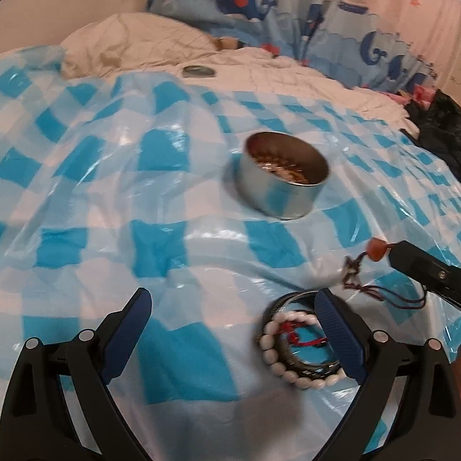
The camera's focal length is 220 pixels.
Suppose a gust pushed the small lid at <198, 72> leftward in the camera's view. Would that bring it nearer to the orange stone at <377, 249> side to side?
no
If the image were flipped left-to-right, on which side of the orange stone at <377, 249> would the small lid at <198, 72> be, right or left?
right
